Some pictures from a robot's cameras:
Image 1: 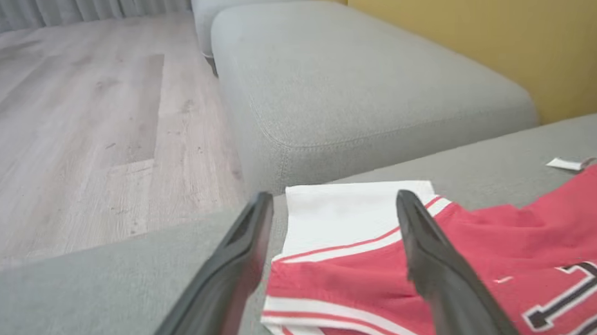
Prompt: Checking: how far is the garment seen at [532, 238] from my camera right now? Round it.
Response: Around 22 centimeters.

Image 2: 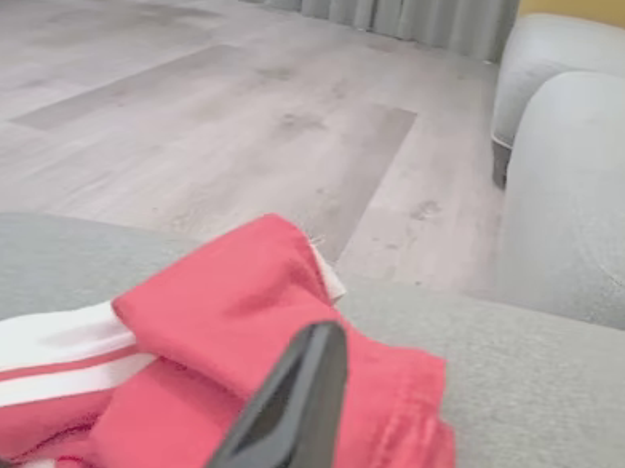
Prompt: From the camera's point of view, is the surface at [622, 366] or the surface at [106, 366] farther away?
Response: The surface at [622, 366].

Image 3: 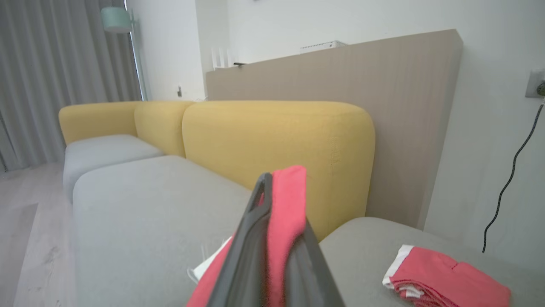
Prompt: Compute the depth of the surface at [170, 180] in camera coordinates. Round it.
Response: Around 88 centimeters.

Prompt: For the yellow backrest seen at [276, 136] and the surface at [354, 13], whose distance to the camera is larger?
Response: The surface at [354, 13].

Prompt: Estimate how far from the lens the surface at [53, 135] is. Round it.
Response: Around 233 centimeters.

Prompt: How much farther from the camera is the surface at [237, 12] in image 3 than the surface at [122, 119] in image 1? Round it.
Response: 21 centimeters.

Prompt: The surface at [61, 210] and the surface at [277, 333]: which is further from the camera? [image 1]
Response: The surface at [61, 210].

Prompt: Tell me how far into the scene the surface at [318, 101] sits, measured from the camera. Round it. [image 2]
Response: Around 228 centimeters.

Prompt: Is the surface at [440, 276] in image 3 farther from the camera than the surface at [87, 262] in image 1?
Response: Yep.

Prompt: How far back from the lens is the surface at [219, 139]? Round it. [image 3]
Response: Around 103 centimeters.

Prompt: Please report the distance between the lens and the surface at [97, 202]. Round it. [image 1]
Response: Around 91 centimeters.

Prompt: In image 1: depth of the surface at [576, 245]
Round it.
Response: Around 21 centimeters.

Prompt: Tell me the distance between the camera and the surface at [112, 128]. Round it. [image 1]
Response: Around 126 centimeters.

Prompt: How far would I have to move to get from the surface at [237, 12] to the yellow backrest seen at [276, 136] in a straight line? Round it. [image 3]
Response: Around 133 centimeters.

